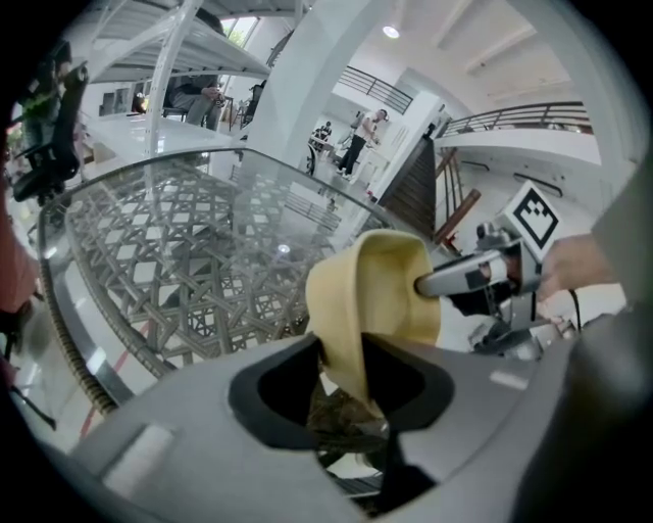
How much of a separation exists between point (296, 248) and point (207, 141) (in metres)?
0.78

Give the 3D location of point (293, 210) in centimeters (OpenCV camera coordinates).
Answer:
(-7.8, -9.7, 29.2)

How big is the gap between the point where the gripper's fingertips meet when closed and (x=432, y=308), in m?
0.12

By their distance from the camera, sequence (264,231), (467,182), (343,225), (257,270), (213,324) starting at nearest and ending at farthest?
1. (213,324)
2. (257,270)
3. (264,231)
4. (343,225)
5. (467,182)

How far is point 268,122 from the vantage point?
497 millimetres

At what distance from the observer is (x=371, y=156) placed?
238.2cm

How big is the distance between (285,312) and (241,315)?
0.135ft

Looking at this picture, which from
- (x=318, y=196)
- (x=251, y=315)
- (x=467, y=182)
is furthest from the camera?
(x=467, y=182)

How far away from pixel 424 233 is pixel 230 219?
3139 millimetres

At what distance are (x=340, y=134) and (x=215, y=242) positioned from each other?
20.248ft

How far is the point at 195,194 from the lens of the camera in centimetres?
18.9

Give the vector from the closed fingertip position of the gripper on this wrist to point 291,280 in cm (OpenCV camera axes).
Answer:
(-5.6, -3.0, 6.5)

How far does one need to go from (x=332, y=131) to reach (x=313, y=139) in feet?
2.44

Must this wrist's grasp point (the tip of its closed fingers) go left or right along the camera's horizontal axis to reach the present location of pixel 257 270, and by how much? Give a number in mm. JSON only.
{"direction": "left", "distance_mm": 92}

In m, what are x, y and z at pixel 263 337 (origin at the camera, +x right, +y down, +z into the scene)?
(-0.058, 0.065, 0.115)

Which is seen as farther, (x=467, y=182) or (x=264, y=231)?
(x=467, y=182)

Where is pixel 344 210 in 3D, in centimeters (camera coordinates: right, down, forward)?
(3.1, -13.5, 41.1)

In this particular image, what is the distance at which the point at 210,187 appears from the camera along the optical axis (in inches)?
8.68

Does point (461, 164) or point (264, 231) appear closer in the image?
point (264, 231)

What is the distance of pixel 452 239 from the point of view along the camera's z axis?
3480 millimetres

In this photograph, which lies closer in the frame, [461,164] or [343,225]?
[343,225]

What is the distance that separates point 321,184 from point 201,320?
494 millimetres

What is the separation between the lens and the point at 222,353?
0.09 meters

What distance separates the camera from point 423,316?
16.7 cm

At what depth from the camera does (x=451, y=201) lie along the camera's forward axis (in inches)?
101.35

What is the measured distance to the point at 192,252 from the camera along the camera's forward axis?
0.13 m
